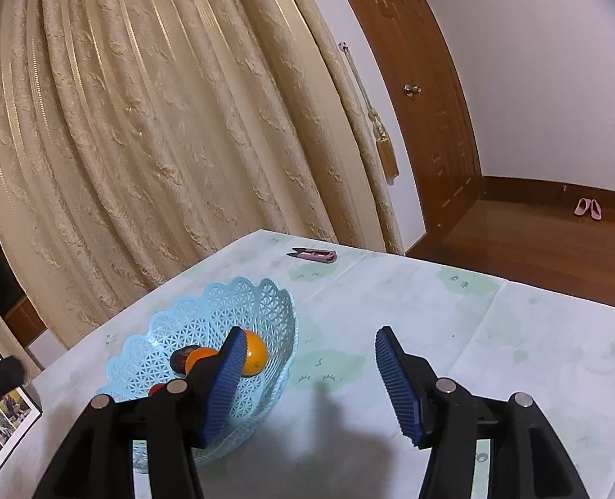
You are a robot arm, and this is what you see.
Can you see whether pixel (254, 60) or pixel (445, 51) is farther from the camera?

pixel (445, 51)

Find the distance between pixel (119, 224) and the camera.

542mm

What's the extra depth of pixel (509, 162) beyond pixel (200, 148)?

950mm

What is the depth value of pixel (376, 487)?

108mm

Depth reading at pixel (364, 260)?

335mm

Pixel (200, 148) is how far from pixel (509, 162)?

2153mm

